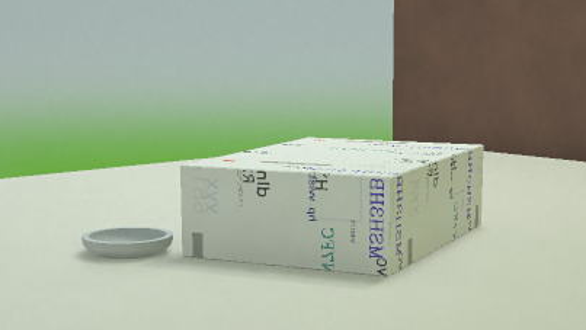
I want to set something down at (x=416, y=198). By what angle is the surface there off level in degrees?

90

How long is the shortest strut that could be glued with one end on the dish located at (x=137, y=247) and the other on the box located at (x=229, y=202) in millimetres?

10

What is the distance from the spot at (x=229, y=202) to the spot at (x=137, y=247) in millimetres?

64

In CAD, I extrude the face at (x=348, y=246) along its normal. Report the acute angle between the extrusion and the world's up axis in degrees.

90

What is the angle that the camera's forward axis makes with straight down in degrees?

83

